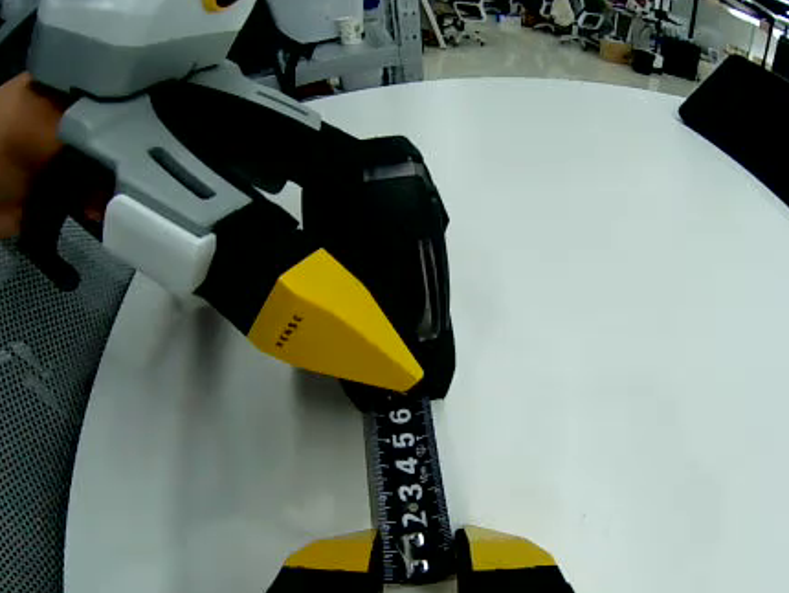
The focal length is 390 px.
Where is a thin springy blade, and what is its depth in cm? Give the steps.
Pixel: (399, 476)
Opposite edges: (375, 496), (442, 487)
Size in the image = sqrt((442 - 375)^2 + (496 - 487)^2) = 68 px
True size ≈ 2.2 cm
Depth = focal length * true size / size in the image = 390 * 2.2 / 68 = 12.6 cm
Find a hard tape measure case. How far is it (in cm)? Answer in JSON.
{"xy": [402, 265], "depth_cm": 11.2}
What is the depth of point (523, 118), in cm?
31.1
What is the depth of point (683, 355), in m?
0.156
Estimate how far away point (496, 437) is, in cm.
14.4
